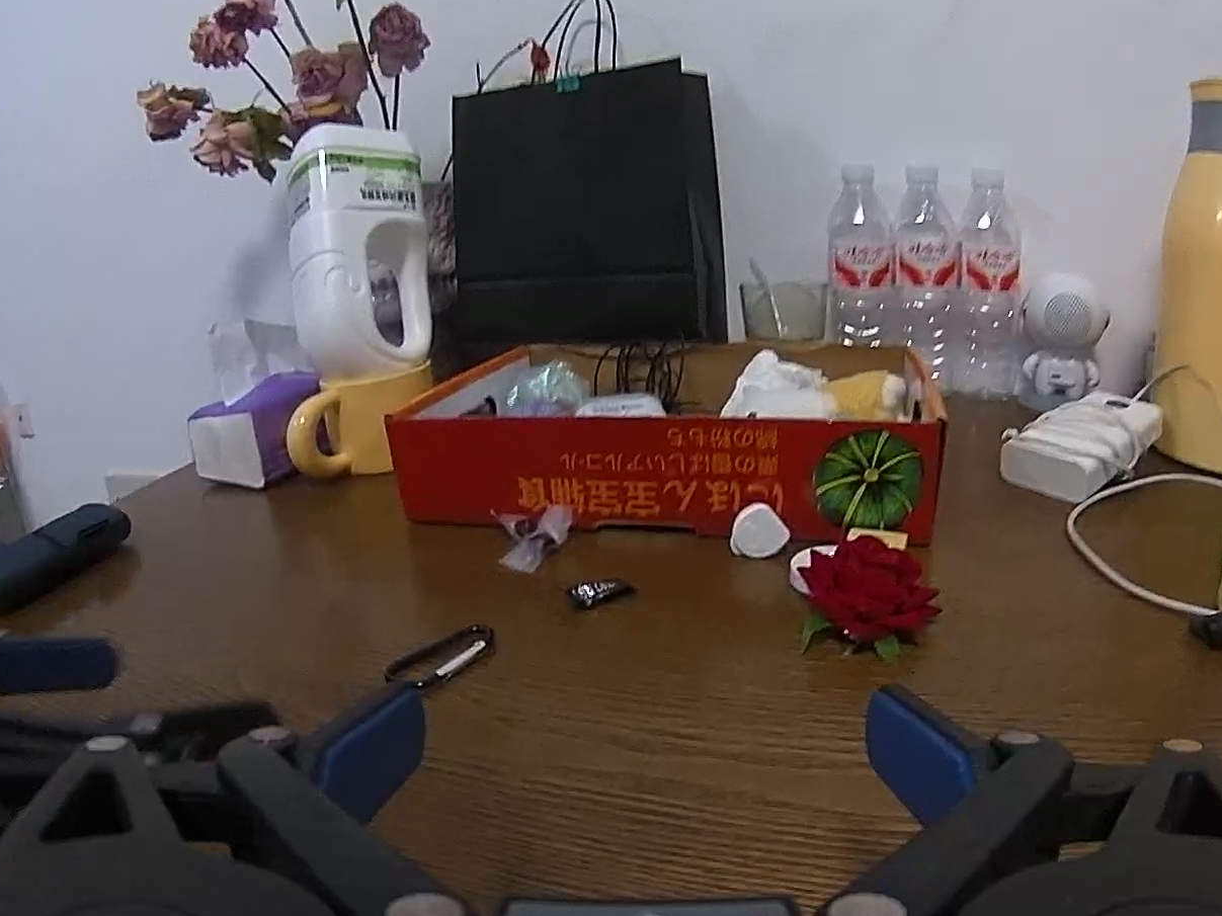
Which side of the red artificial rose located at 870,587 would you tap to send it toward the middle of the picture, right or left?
right
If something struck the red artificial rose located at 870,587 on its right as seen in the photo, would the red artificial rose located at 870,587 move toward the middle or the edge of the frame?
the middle
